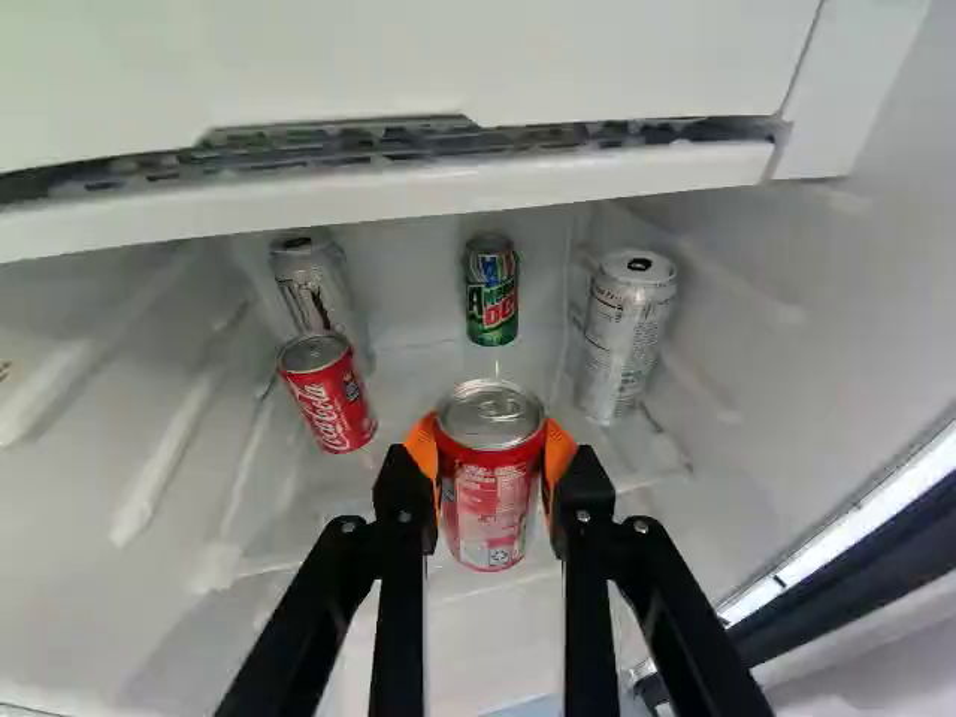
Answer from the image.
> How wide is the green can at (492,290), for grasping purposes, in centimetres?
6.1
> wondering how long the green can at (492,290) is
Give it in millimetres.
135
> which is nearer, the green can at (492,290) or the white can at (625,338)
white can
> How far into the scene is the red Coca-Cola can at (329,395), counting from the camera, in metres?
0.292
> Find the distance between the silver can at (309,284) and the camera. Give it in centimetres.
32.8
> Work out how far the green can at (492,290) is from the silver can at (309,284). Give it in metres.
0.193
